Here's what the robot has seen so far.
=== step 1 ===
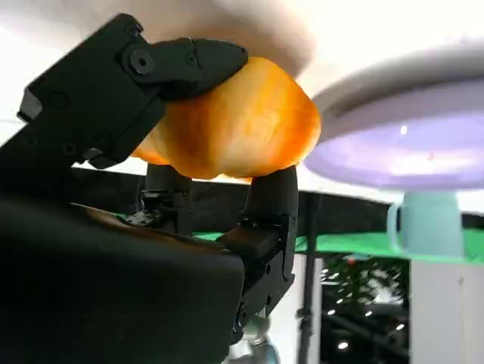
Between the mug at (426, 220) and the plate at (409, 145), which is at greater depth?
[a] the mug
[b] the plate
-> a
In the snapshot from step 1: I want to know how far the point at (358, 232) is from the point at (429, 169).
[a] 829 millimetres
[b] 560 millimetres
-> b
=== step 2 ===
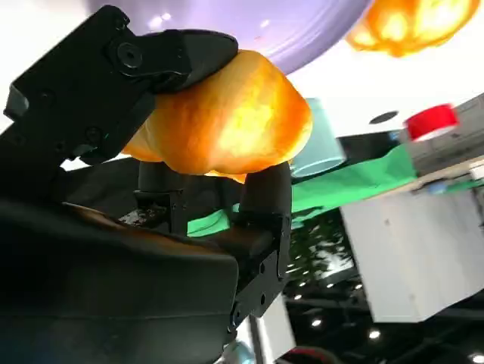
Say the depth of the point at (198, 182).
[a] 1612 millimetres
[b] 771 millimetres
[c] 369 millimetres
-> b
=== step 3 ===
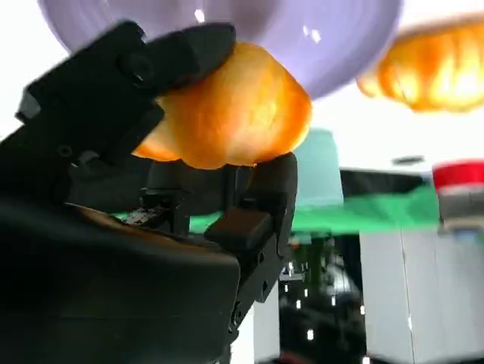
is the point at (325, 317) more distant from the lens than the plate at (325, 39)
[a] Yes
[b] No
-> a
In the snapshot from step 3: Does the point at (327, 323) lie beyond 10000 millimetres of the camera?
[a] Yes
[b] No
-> b
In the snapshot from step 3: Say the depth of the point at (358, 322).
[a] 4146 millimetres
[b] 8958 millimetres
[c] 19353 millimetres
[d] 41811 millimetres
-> a
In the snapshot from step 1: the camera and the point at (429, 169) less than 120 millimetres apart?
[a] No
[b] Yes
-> a
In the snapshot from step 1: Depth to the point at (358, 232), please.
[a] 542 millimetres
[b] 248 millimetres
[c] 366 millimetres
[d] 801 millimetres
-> d
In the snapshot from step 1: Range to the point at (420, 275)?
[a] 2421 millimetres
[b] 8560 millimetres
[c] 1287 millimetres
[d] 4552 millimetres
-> a
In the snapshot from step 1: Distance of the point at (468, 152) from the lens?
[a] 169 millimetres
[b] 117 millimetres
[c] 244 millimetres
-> c
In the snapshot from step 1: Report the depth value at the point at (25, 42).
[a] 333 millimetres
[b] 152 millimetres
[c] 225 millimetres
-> b
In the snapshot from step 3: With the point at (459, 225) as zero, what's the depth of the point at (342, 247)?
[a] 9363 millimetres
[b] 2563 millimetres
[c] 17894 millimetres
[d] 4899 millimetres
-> b
